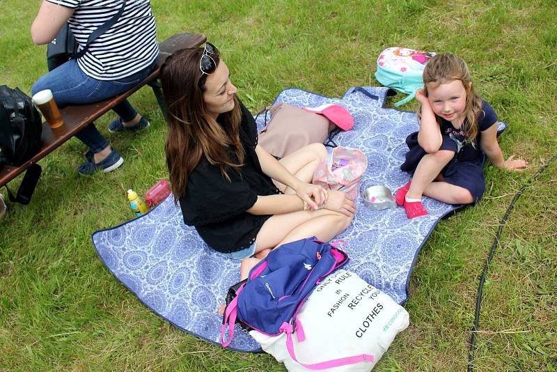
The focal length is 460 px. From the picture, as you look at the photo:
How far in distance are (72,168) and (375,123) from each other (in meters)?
2.69

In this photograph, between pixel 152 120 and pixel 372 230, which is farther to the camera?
pixel 152 120

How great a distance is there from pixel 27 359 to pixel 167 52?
2617 millimetres

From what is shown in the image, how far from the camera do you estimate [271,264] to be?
8.07ft

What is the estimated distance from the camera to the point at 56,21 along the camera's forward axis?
314cm

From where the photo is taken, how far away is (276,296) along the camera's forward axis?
7.40ft

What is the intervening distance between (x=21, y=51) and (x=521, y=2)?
19.8ft

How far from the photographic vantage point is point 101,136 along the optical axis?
3.92 meters

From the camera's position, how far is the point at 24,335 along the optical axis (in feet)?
9.43

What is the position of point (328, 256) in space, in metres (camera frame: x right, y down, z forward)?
(0.27, 0.39, 2.51)

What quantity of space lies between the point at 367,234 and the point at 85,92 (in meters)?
2.44

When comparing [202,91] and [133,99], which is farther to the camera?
[133,99]

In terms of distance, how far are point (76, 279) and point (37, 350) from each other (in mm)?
518

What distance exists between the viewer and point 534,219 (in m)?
2.81

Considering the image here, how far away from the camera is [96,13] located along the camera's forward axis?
330cm

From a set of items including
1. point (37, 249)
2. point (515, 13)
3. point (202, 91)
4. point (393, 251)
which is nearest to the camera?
point (202, 91)

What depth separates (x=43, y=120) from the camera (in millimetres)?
4867

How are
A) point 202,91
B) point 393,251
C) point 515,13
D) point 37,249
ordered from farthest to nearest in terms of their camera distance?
1. point 515,13
2. point 37,249
3. point 393,251
4. point 202,91

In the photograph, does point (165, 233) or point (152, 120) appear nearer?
point (165, 233)

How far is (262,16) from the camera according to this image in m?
5.41

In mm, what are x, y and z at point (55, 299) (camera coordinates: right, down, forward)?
(-1487, 754, 3039)

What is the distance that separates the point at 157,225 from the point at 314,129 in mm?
1400

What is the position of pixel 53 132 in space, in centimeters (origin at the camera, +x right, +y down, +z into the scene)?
(-169, -40, 342)
